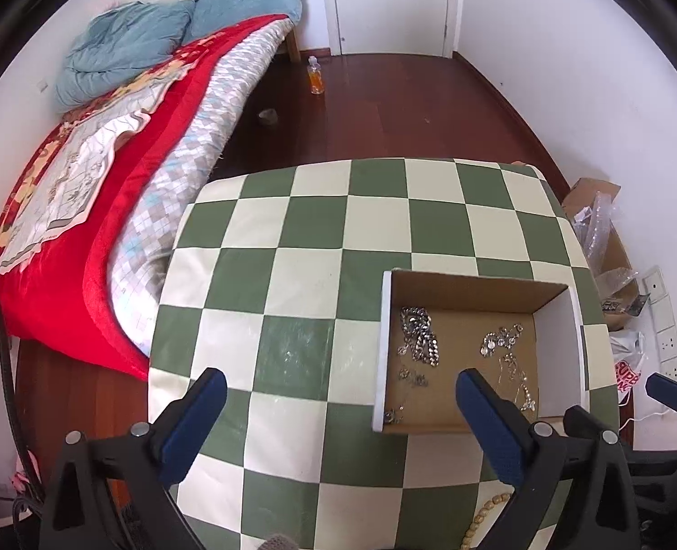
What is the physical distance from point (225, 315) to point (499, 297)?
0.888 ft

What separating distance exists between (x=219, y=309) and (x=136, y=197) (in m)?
0.250

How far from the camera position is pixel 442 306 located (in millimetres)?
248

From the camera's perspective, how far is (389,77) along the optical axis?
4.370 feet

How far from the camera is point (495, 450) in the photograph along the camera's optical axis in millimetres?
65

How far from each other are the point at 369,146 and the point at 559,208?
2.768 feet

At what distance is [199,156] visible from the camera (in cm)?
43.3

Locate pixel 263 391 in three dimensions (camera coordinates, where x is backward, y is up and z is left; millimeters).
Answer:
(-237, -108, 71)

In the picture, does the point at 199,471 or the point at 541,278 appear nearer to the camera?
the point at 199,471

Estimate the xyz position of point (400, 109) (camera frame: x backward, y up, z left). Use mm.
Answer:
(-1141, 795, -292)

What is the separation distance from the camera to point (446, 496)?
176mm

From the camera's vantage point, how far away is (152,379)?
0.807ft

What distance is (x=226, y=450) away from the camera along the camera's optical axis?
211mm

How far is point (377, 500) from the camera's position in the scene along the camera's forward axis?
0.183 m

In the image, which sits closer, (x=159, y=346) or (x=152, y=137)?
(x=159, y=346)

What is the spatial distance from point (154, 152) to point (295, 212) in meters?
0.323

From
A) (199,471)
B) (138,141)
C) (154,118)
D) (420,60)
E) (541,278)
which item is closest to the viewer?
(199,471)

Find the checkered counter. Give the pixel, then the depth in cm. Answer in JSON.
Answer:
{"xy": [292, 235], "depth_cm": 31.3}
